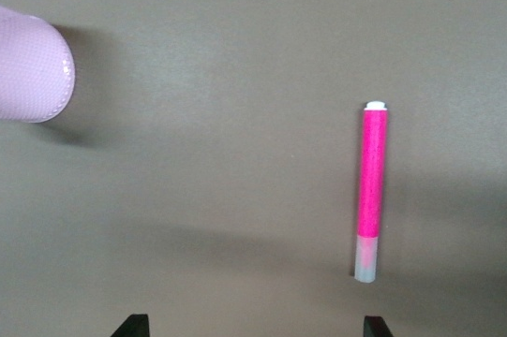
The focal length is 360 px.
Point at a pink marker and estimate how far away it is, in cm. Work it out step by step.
Pixel: (375, 112)
Endpoints: (364, 282), (376, 101)
Span in pixels = √((376 - 364)² + (282 - 101)²) = 181 px
Real span ≈ 13.4 cm
Distance from the camera = focal length · real span / span in pixels = 360 · 13.4 / 181 = 26.7 cm
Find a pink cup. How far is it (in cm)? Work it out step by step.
Pixel: (25, 65)
Endpoints: (25, 15), (25, 121)
Span in pixels = 121 - 15 = 106 px
Real span ≈ 7.2 cm
Distance from the camera = focal length · real span / span in pixels = 360 · 7.2 / 106 = 24.5 cm
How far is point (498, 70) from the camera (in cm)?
24.3
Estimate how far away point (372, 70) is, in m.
0.254
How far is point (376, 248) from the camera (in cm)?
27.4
